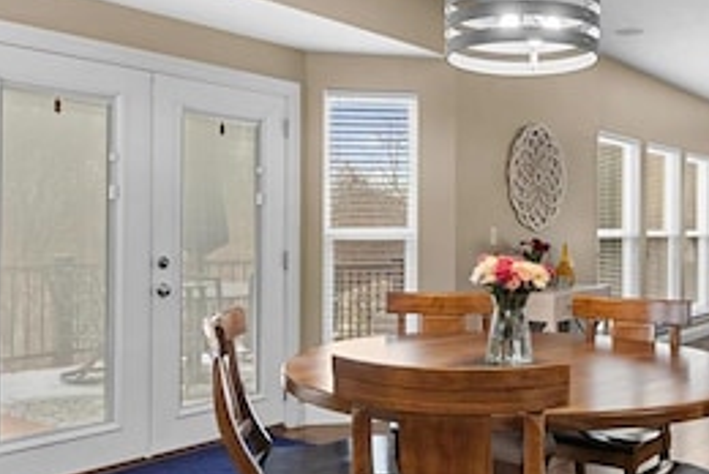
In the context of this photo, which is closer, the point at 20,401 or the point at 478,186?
the point at 20,401

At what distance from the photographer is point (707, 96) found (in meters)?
8.33

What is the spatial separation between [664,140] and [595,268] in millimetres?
1892

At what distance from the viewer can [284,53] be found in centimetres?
484

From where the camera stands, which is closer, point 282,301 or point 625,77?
point 282,301

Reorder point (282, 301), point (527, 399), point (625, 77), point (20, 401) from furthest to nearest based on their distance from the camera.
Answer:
point (625, 77) → point (282, 301) → point (20, 401) → point (527, 399)

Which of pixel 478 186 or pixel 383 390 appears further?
pixel 478 186

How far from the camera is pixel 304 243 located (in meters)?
4.92

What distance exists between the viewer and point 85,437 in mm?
4113

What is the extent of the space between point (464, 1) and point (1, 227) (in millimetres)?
2370

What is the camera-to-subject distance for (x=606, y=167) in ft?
23.0

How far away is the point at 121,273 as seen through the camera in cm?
418

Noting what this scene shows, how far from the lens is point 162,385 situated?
4.36 meters

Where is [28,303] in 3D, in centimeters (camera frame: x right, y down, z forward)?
(-140, 30, 394)

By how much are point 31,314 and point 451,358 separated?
211cm

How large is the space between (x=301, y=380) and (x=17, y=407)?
2023 mm

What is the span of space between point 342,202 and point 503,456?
2682 mm

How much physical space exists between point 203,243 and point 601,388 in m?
2.74

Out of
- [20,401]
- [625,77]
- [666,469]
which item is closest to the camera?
[666,469]

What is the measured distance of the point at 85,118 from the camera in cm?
410

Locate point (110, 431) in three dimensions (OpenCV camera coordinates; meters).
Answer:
(-1.13, 0.93, 4.19)

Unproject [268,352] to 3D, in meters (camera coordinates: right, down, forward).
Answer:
(-0.45, 0.66, 4.79)

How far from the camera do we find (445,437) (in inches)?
68.8
